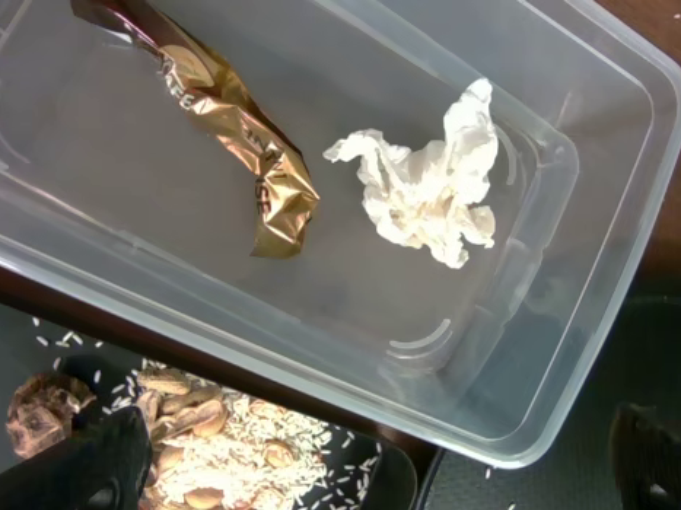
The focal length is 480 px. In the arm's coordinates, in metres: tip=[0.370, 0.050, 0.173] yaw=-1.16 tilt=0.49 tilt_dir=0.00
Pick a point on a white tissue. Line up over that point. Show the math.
White tissue: pixel (426, 184)
Where the gripper would land: (314, 319)
Offset right in the image ~ 0.053 m
Offset up in the image ~ 0.073 m
Image right, in the arm's axes = (cos(yaw), sin(yaw)) = (cos(-1.16), sin(-1.16)) = (0.399, -0.917)
Image up, in the arm's axes = (-sin(yaw), cos(yaw)) = (0.917, 0.399)
Move = offset right * image right + offset up * image up = 0.053 * (0.399, -0.917) + 0.073 * (0.917, 0.399) = (0.088, -0.019) m
Goal = tip + move = (0.370, 0.050) + (0.088, -0.019) = (0.458, 0.031) m
Length of the move = sqrt(0.088**2 + (-0.019)**2) = 0.090 m
Lined up already (within 0.02 m)? 0.090 >= 0.02, so no
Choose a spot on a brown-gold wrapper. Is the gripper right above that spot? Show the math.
Brown-gold wrapper: pixel (201, 79)
Where the gripper would land: (314, 319)
Offset right in the image ~ -0.057 m
Offset up in the image ~ 0.120 m
Image right, in the arm's axes = (cos(yaw), sin(yaw)) = (cos(-1.16), sin(-1.16)) = (0.399, -0.917)
Image up, in the arm's axes = (-sin(yaw), cos(yaw)) = (0.917, 0.399)
Move = offset right * image right + offset up * image up = -0.057 * (0.399, -0.917) + 0.120 * (0.917, 0.399) = (0.087, 0.100) m
Goal = tip + move = (0.370, 0.050) + (0.087, 0.100) = (0.457, 0.150) m
Length of the move = sqrt(0.087**2 + 0.100**2) = 0.133 m
Lined up (within 0.02 m)? 0.133 >= 0.02, so no
